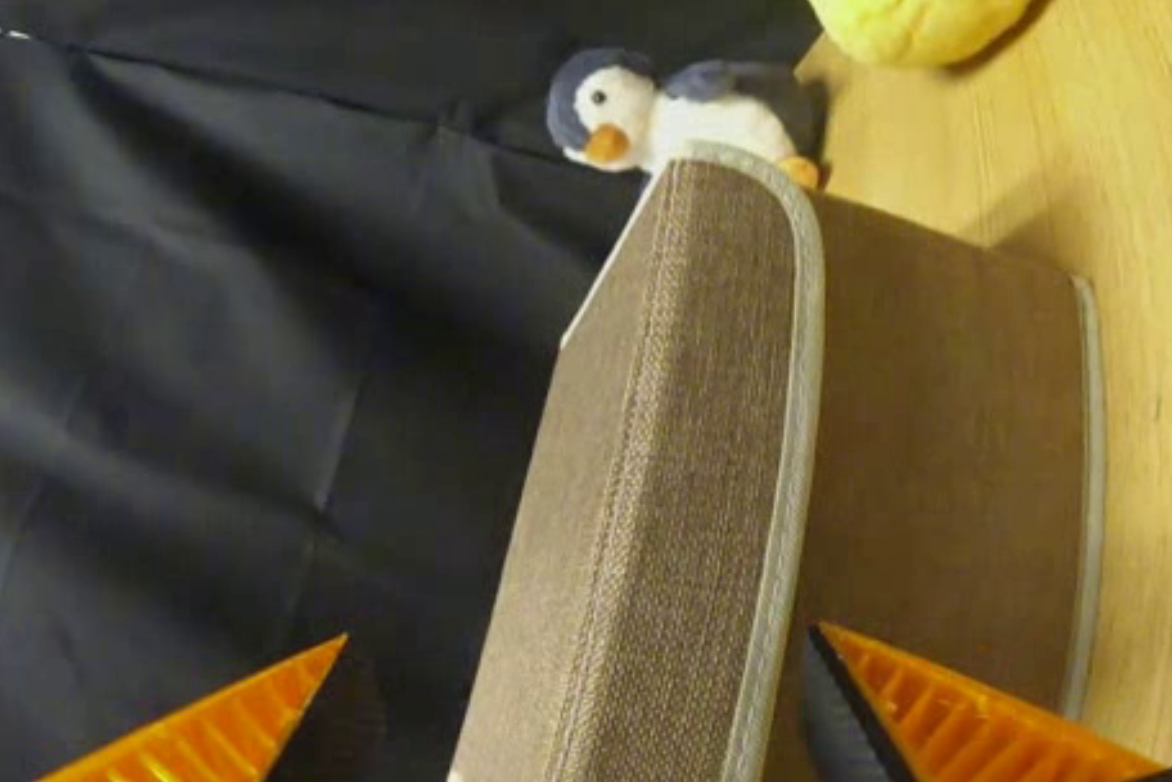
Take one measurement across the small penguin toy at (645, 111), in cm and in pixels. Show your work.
True span ≈ 20.2 cm
Endpoints: (548, 103), (822, 127)
Span in the image = sqrt((822 - 548)^2 + (127 - 103)^2) = 275 px
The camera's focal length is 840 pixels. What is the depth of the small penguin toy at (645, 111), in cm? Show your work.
Depth = focal length * true span / span in the image = 840 * 20.2 / 275 = 61.7 cm
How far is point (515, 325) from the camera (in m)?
1.04
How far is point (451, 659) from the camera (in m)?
0.84
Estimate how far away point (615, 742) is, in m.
0.16
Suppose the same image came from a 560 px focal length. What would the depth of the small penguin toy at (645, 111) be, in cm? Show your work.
Depth = focal length * true span / span in the image = 560 * 20.2 / 275 = 41.1 cm
